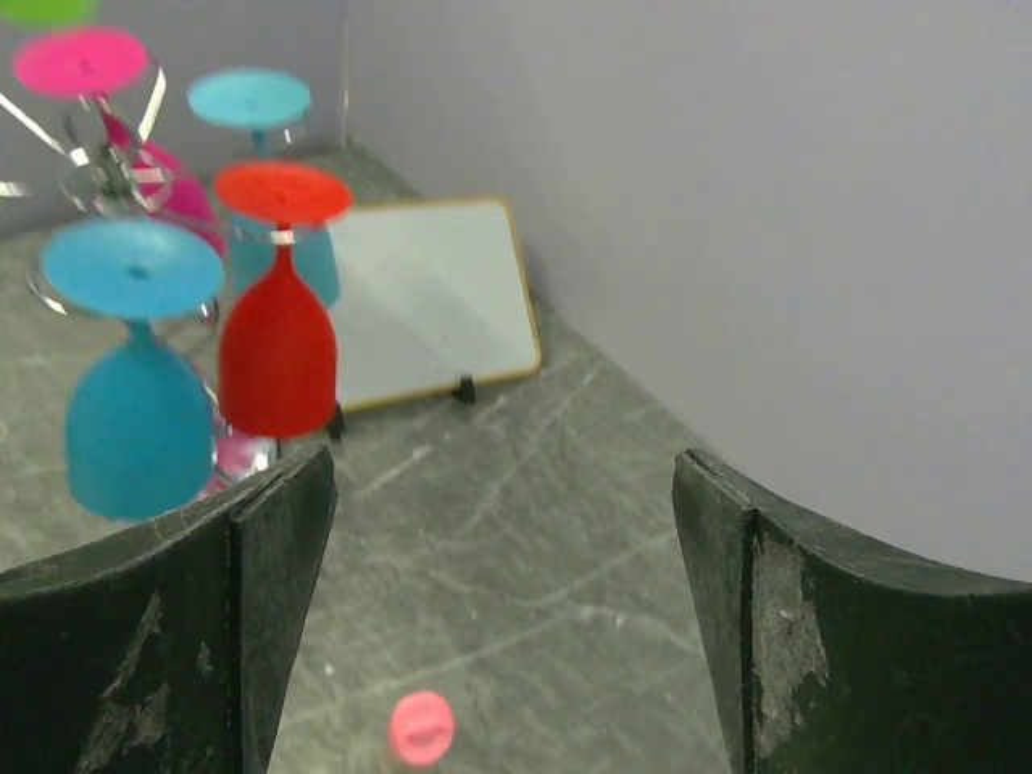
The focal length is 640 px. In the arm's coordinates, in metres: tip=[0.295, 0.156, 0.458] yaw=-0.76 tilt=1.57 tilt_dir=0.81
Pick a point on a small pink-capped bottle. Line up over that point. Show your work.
Small pink-capped bottle: pixel (421, 734)
Going straight down, the gripper lands at: (404, 731)
Offset right in the picture ≈ 0.011 m
Offset up in the picture ≈ -0.002 m
Picture right, in the arm's axes = (cos(yaw), sin(yaw)) = (cos(-0.76), sin(-0.76)) = (0.725, -0.689)
Picture up, in the arm's axes = (-sin(yaw), cos(yaw)) = (0.689, 0.725)
Move = offset right * picture right + offset up * picture up = 0.011 * (0.725, -0.689) + (-0.002) * (0.689, 0.725) = (0.007, -0.009) m
Goal = tip + move = (0.295, 0.156) + (0.007, -0.009) = (0.302, 0.147) m
Distance to move = sqrt(0.007^2 + (-0.009)^2) = 0.011 m
Lined up before the move (within 0.02 m)? 0.011 < 0.02, so yes
